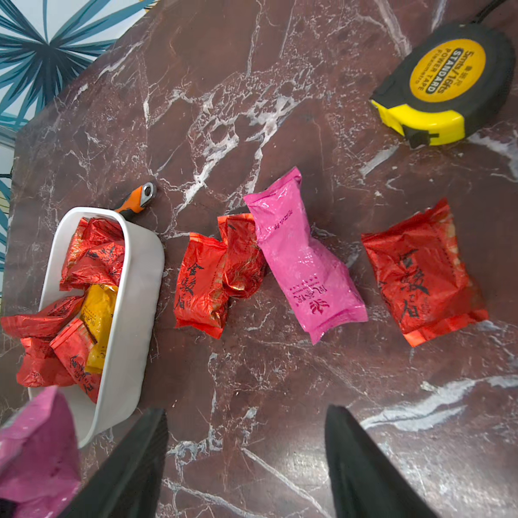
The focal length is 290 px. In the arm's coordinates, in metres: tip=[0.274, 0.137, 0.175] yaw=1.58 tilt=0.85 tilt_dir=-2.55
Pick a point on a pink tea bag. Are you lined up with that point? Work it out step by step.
Pink tea bag: at (312, 276)
Spot straight below the gripper: (355, 364)
Gap right in the image: about -0.017 m
Gap up in the image: about 0.062 m
Image right, in the arm's axes = (cos(yaw), sin(yaw)) = (cos(1.58), sin(1.58)) = (-0.009, 1.000)
Image up, in the arm's axes = (-sin(yaw), cos(yaw)) = (-1.000, -0.009)
Move = gap right * image right + gap up * image up = -0.017 * (-0.009, 1.000) + 0.062 * (-1.000, -0.009) = (-0.062, -0.018) m
Goal = tip + move = (0.274, 0.137) + (-0.062, -0.018) = (0.212, 0.119) m
Distance to move = sqrt((-0.062)^2 + (-0.018)^2) = 0.065 m
Lined up (within 0.02 m)? 0.065 >= 0.02, so no
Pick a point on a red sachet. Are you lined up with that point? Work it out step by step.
Red sachet: at (430, 292)
Spot straight below the gripper: (355, 364)
Gap right in the image: about 0.055 m
Gap up in the image: about 0.048 m
Image right, in the arm's axes = (cos(yaw), sin(yaw)) = (cos(1.58), sin(1.58)) = (-0.009, 1.000)
Image up, in the arm's axes = (-sin(yaw), cos(yaw)) = (-1.000, -0.009)
Move = gap right * image right + gap up * image up = 0.055 * (-0.009, 1.000) + 0.048 * (-1.000, -0.009) = (-0.048, 0.055) m
Goal = tip + move = (0.274, 0.137) + (-0.048, 0.055) = (0.226, 0.192) m
Distance to move = sqrt((-0.048)^2 + 0.055^2) = 0.073 m
Lined up (within 0.02 m)? 0.073 >= 0.02, so no
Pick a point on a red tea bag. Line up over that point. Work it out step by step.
Red tea bag: at (246, 263)
Spot straight below the gripper: (355, 364)
Gap right in the image: about -0.079 m
Gap up in the image: about 0.078 m
Image right, in the arm's axes = (cos(yaw), sin(yaw)) = (cos(1.58), sin(1.58)) = (-0.009, 1.000)
Image up, in the arm's axes = (-sin(yaw), cos(yaw)) = (-1.000, -0.009)
Move = gap right * image right + gap up * image up = -0.079 * (-0.009, 1.000) + 0.078 * (-1.000, -0.009) = (-0.077, -0.080) m
Goal = tip + move = (0.274, 0.137) + (-0.077, -0.080) = (0.197, 0.057) m
Distance to move = sqrt((-0.077)^2 + (-0.080)^2) = 0.111 m
Already lined up (within 0.02 m)? 0.111 >= 0.02, so no
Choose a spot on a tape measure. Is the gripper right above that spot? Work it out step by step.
Tape measure: at (445, 92)
Spot straight below the gripper: (355, 364)
Gap right in the image: about 0.078 m
Gap up in the image: about 0.168 m
Image right, in the arm's axes = (cos(yaw), sin(yaw)) = (cos(1.58), sin(1.58)) = (-0.009, 1.000)
Image up, in the arm's axes = (-sin(yaw), cos(yaw)) = (-1.000, -0.009)
Move = gap right * image right + gap up * image up = 0.078 * (-0.009, 1.000) + 0.168 * (-1.000, -0.009) = (-0.169, 0.076) m
Goal = tip + move = (0.274, 0.137) + (-0.169, 0.076) = (0.105, 0.213) m
Distance to move = sqrt((-0.169)^2 + 0.076^2) = 0.185 m
Lined up (within 0.02 m)? 0.185 >= 0.02, so no
